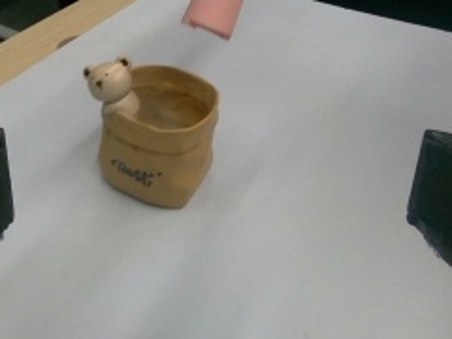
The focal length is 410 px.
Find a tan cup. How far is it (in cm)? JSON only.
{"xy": [155, 153], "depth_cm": 25.9}
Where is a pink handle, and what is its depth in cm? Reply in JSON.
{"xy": [213, 10], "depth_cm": 22.0}
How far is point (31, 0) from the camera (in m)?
2.13
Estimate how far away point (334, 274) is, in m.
0.26
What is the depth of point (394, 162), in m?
0.34
